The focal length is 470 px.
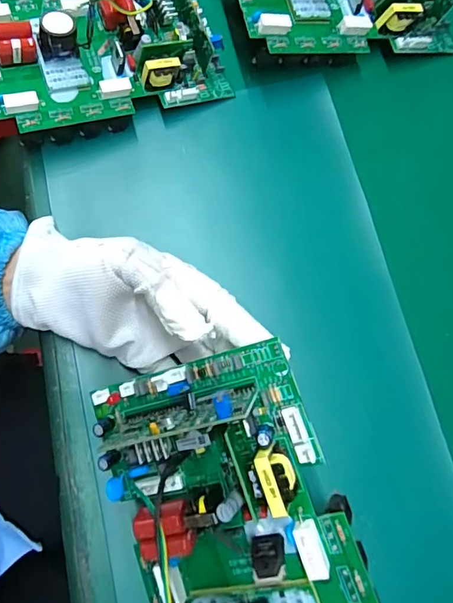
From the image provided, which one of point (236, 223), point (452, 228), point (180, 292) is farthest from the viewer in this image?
point (452, 228)

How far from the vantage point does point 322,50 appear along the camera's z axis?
0.330 meters

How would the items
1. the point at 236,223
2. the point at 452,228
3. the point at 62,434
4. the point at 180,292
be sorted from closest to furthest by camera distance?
the point at 180,292, the point at 62,434, the point at 236,223, the point at 452,228

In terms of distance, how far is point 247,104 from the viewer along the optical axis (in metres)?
0.359

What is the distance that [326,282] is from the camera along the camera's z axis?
0.369 m

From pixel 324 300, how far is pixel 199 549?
0.185 m

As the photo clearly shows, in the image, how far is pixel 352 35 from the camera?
340 mm

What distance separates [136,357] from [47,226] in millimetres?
99

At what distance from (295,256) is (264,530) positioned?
0.186m

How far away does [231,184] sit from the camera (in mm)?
364

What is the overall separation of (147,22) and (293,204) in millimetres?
184

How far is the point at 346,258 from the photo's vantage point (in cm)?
36.4

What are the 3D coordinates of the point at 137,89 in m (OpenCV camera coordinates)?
(-0.067, -0.163, 0.328)

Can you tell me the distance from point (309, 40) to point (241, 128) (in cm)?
7.9

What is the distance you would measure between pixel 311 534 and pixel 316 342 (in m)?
0.149

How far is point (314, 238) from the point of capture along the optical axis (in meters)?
0.367

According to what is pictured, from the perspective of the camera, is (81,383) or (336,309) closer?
(81,383)

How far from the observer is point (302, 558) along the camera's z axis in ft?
0.814

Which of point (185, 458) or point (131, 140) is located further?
point (131, 140)

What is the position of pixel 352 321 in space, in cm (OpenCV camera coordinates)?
(9.0, 0.9, 37.1)

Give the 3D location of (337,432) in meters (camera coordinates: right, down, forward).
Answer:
(0.076, 0.087, 0.373)

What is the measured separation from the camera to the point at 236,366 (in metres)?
0.256

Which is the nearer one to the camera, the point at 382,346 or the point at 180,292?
the point at 180,292
